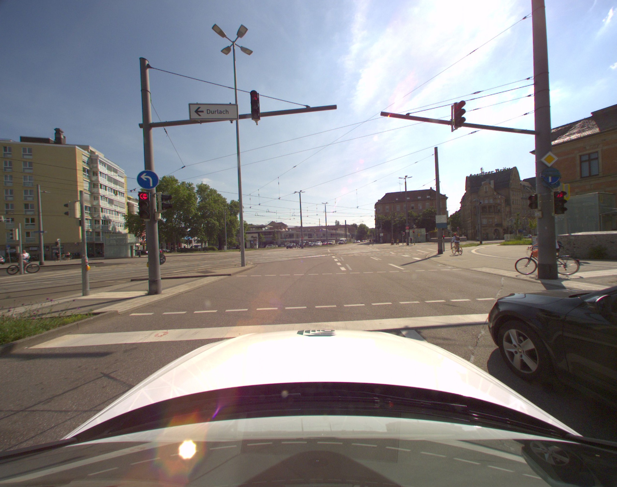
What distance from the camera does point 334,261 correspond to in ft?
60.0

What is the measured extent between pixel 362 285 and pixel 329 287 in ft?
3.96

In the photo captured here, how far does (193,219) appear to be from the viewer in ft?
200

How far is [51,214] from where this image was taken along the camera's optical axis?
45.9m

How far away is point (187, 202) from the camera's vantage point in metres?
56.0

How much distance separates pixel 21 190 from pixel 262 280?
65559 mm

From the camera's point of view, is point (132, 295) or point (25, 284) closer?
point (132, 295)

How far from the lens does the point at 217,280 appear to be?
32.0 feet

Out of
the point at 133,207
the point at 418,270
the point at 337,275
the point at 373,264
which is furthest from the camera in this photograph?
the point at 133,207

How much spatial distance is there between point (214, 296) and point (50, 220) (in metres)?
63.0

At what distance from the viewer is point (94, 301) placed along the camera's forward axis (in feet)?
22.3

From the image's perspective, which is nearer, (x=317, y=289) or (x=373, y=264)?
(x=317, y=289)

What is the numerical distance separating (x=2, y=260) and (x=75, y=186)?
17.9 m

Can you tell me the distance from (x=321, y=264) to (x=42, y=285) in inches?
553

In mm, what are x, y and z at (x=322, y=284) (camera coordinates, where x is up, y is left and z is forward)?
(-1546, -360, 8503)

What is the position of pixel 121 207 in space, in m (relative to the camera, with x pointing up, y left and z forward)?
(9.08, 50.73, 61.23)

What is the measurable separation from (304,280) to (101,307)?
20.5 ft

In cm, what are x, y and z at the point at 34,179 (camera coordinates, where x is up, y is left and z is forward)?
(1203, 5450, 4520)

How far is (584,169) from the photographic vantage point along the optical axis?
27.3 m

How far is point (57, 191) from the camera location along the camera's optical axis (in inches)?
1820

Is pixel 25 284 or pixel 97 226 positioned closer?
pixel 25 284

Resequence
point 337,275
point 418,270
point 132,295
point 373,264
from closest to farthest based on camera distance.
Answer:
point 132,295, point 337,275, point 418,270, point 373,264

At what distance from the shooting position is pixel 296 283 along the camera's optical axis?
8.96 metres
